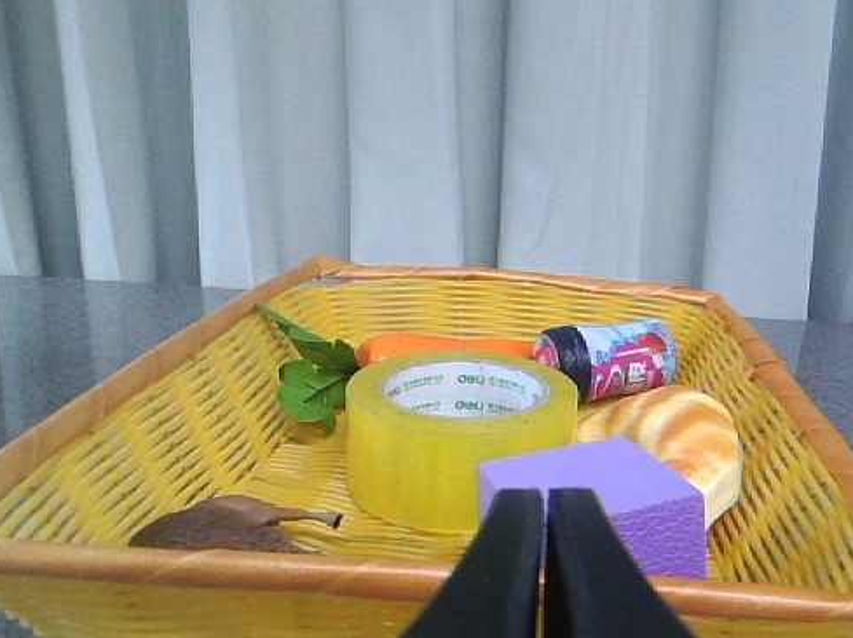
Is the purple block located at (656,511)'s pixel column index in the image higher than the tape's? -> Yes.
If the image were rotated by four quarter turns, would the yellow basket located at (818,567) sit on the right or left? -> Right.
To approach the tape from the side away from the purple block located at (656,511), do I come in from the left or right, in the camera view? -> Left.
